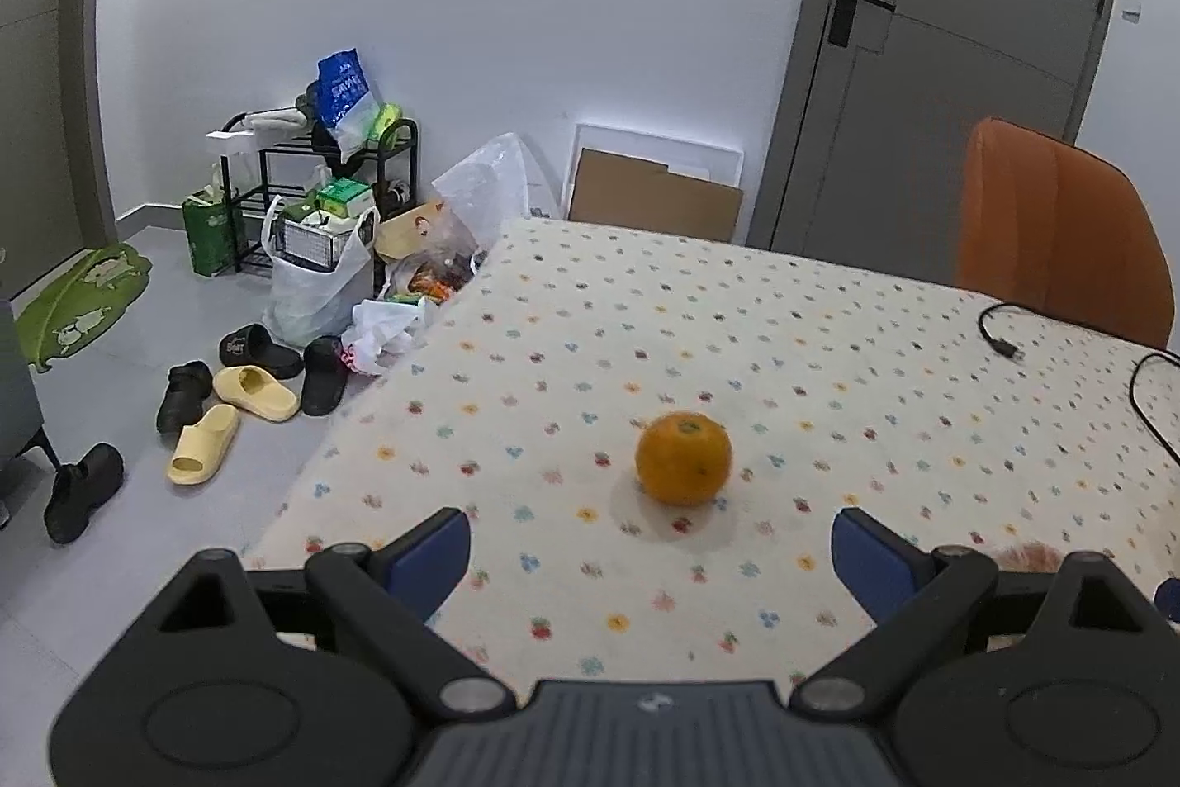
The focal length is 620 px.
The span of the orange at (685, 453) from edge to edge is 1.5 inches.
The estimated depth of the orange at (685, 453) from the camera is 9.2 inches.
